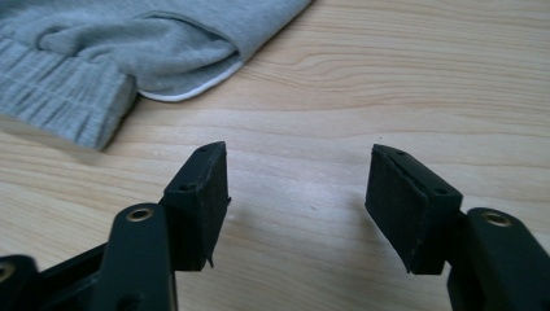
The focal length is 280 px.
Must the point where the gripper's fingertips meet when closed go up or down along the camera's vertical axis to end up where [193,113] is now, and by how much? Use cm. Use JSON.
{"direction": "up", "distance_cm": 2.8}

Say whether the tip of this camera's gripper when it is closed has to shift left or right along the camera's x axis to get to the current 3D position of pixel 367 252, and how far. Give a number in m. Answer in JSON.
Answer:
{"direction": "right", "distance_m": 0.026}

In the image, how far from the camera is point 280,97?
5.62 inches

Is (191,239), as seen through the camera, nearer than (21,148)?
Yes

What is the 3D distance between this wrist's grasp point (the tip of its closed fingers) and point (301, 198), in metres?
0.01

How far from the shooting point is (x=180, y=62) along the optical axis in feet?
0.45

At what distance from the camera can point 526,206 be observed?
10.8cm

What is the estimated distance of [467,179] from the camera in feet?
0.38

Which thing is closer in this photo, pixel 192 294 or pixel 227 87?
pixel 192 294

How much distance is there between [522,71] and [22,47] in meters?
0.26

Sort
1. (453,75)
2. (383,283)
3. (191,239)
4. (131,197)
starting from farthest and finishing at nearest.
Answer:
(453,75) → (131,197) → (383,283) → (191,239)

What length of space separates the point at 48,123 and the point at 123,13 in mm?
74

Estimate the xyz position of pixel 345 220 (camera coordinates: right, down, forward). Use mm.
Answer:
(28, 26, 110)

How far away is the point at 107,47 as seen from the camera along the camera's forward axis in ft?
0.47

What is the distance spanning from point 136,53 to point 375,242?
0.13m

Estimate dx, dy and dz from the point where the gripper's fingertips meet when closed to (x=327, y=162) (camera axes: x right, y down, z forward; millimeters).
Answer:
(14, -3, 11)

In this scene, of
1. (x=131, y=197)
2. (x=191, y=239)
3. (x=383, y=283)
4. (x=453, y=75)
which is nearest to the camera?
(x=191, y=239)

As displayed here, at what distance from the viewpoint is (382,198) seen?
0.281ft

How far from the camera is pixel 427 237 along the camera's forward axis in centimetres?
6.8

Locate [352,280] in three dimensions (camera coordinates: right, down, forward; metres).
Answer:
(0.027, 0.044, 0.099)

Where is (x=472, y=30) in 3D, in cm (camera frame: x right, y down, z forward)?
(11.1, -7.0, 15.7)

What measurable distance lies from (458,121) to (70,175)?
7.09 inches

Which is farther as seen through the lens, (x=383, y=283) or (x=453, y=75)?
(x=453, y=75)

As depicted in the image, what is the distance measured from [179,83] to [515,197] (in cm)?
15.4

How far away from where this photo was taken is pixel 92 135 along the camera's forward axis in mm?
124

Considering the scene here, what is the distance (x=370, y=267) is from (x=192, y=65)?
12.1 cm

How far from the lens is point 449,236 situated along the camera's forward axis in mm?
68
